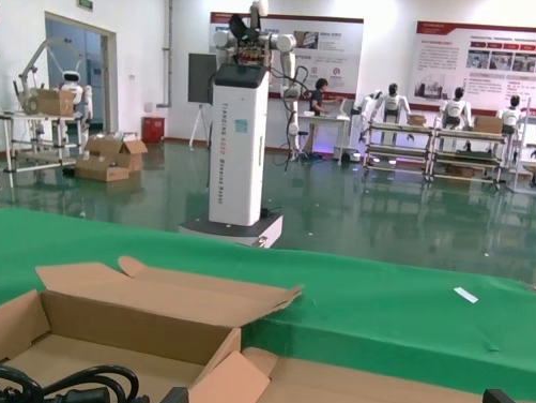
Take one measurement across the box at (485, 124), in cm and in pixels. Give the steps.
True span ≈ 35.4 cm
Opposite edges: (475, 123), (501, 126)
Span in the image = √((501 − 475)² + (126 − 123)²) = 26 px
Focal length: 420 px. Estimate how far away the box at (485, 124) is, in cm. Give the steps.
Distance = focal length × true span ÷ span in the image = 420 × 35.4 ÷ 26 = 571.8 cm
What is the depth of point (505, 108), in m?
6.059
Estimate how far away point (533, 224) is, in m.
4.211
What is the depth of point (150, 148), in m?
6.760
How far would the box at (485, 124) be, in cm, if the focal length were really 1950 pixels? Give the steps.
Distance = focal length × true span ÷ span in the image = 1950 × 35.4 ÷ 26 = 2655.0 cm
